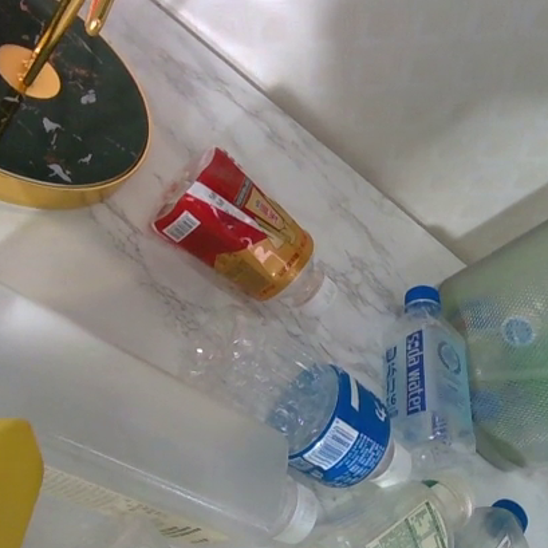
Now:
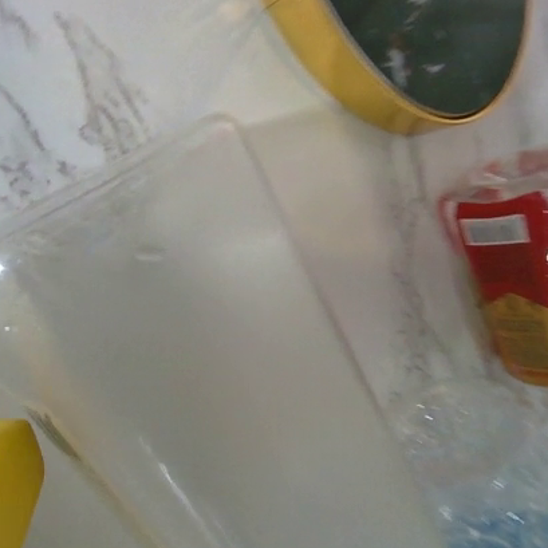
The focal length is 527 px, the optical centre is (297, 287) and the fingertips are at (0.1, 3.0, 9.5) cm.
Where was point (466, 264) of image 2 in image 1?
[187, 253]
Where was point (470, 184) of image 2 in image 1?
[160, 206]
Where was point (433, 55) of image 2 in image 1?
[80, 153]
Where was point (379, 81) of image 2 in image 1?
[50, 187]
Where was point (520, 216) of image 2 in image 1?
[186, 211]
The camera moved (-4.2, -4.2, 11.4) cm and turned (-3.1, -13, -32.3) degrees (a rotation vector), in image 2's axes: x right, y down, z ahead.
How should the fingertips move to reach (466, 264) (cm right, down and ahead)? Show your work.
In image 1: (187, 253)
Lens distortion: small
With the camera's turn undone = (187, 253) rotated by (3.1, 13, 32.3) degrees = (344, 206)
Disparity in x = 344 - 466 = -122 px
Pixels from centre = 344 - 297 = 47 px
Depth = (focal length × move right - pixels from centre × move ahead) / disparity = (527 × (-4.2) - 47 × 11.4) / (-122) = (-2213.4 - 535.8) / (-122) = -2749.2 / (-122) = 22.5 cm
Right of the camera = (x - centre x) × depth / focal length = (466 - 297) × 22.5 / 527 = 7.2 cm
Down from the camera = (y - centre y) × depth / focal length = (264 - 287) × 22.5 / 527 = -1.0 cm
From the fingertips = (right, down, depth) - fingertips = (7.2, -1.0, 22.5) - (0.1, 3.0, 9.5) = (7.1, -4.0, 13.0) cm
If I closed now, would that point be between the fingertips? no
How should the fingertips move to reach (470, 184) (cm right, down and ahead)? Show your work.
In image 1: (160, 206)
Lens distortion: small
With the camera's turn undone = (160, 206) rotated by (3.1, 13, 32.3) degrees = (347, 152)
Disparity in x = 347 - 470 = -123 px
Pixels from centre = 347 - 297 = 50 px
Depth = (focal length × move right - pixels from centre × move ahead) / disparity = (527 × (-4.2) - 50 × 11.4) / (-123) = (-2213.4 - 570) / (-123) = -2783.4 / (-123) = 22.6 cm
Right of the camera = (x - centre x) × depth / focal length = (470 - 297) × 22.6 / 527 = 7.4 cm
Down from the camera = (y - centre y) × depth / focal length = (184 - 287) × 22.6 / 527 = -4.4 cm
From the fingertips = (right, down, depth) - fingertips = (7.4, -4.4, 22.6) - (0.1, 3.0, 9.5) = (7.3, -7.4, 13.1) cm
If I closed now, would that point be between the fingertips? no
